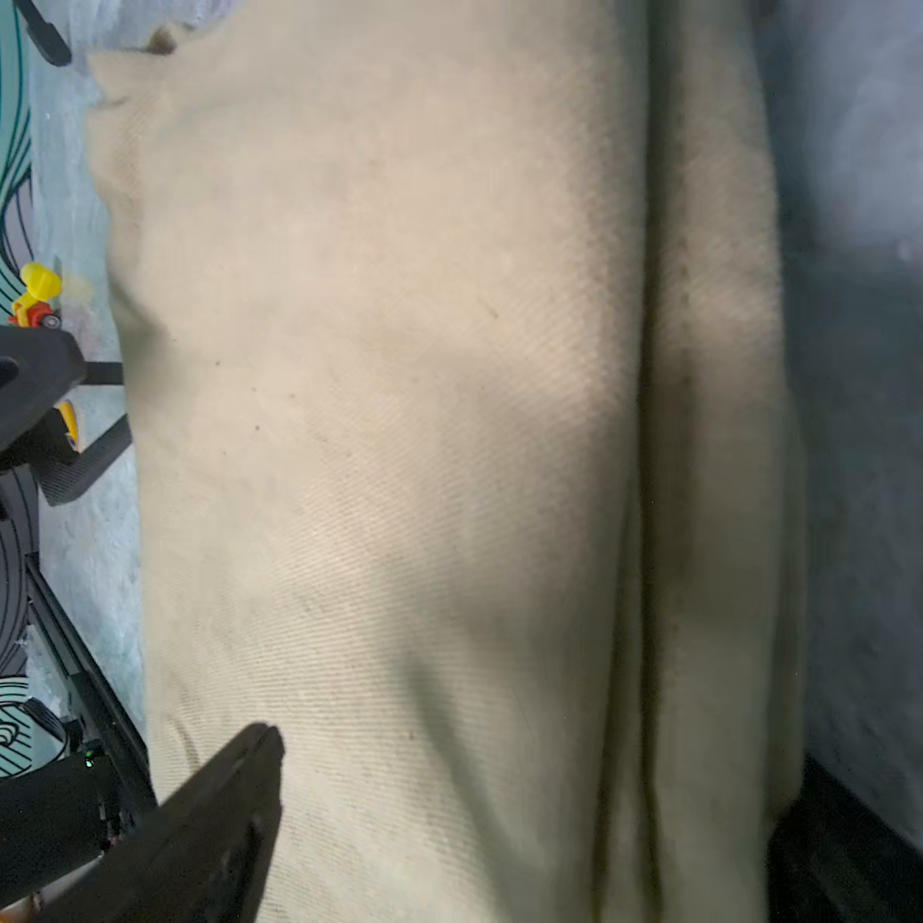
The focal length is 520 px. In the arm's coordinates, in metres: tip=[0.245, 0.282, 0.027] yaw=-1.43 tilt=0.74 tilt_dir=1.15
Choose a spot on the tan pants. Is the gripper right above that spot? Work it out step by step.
Tan pants: at (388, 439)
Going straight down, the gripper lands at: (563, 697)
Error right in the image ≈ -0.023 m
Error up in the image ≈ 0.054 m
Image right, in the arm's axes = (cos(yaw), sin(yaw)) = (cos(-1.43), sin(-1.43)) = (0.140, -0.990)
Image up, in the arm's axes = (-sin(yaw), cos(yaw)) = (0.990, 0.140)
Move = error right · image right + error up · image up = -0.023 · (0.140, -0.990) + 0.054 · (0.990, 0.140) = (0.050, 0.030) m
New position = tip + move = (0.245, 0.282) + (0.050, 0.030) = (0.295, 0.312) m
Distance to move = √(0.050² + 0.030²) = 0.058 m
Lined up (within 0.02 m)? 0.058 ≥ 0.02, so no
